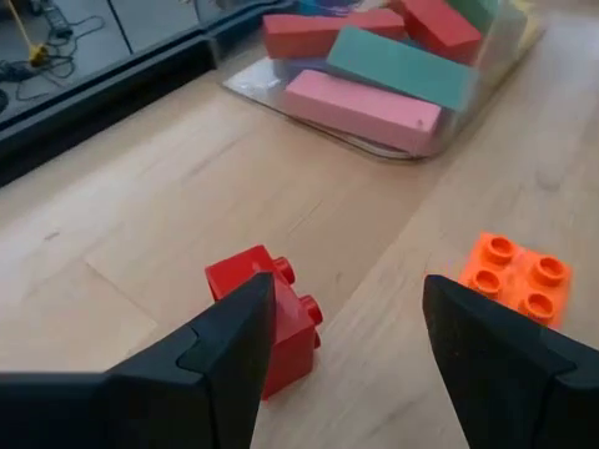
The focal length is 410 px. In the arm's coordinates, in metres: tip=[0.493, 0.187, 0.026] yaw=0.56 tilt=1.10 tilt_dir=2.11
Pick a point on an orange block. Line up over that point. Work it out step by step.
Orange block: at (517, 276)
Spot straight below the gripper: (339, 352)
Offset right in the image ≈ 0.056 m
Offset up in the image ≈ 0.017 m
Image right, in the arm's axes = (cos(yaw), sin(yaw)) = (cos(0.56), sin(0.56)) = (0.847, 0.531)
Image up, in the arm's axes = (-sin(yaw), cos(yaw)) = (-0.531, 0.847)
Move = offset right × image right + offset up × image up = 0.056 × (0.847, 0.531) + 0.017 × (-0.531, 0.847) = (0.038, 0.044) m
Goal = tip + move = (0.493, 0.187) + (0.038, 0.044) = (0.531, 0.231) m
Length of the move = √(0.038² + 0.044²) = 0.058 m
Already lined up (within 0.02 m)? 0.058 ≥ 0.02, so no
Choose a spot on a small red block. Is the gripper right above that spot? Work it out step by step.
Small red block: at (439, 29)
Spot straight below the gripper: (339, 352)
Offset right in the image ≈ 0.059 m
Offset up in the image ≈ 0.166 m
Image right, in the arm's axes = (cos(yaw), sin(yaw)) = (cos(0.56), sin(0.56)) = (0.847, 0.531)
Image up, in the arm's axes = (-sin(yaw), cos(yaw)) = (-0.531, 0.847)
Move = offset right × image right + offset up × image up = 0.059 × (0.847, 0.531) + 0.166 × (-0.531, 0.847) = (-0.038, 0.172) m
Goal = tip + move = (0.493, 0.187) + (-0.038, 0.172) = (0.455, 0.359) m
Length of the move = √((-0.038)² + 0.172²) = 0.176 m
Lined up (within 0.02 m)? 0.176 ≥ 0.02, so no
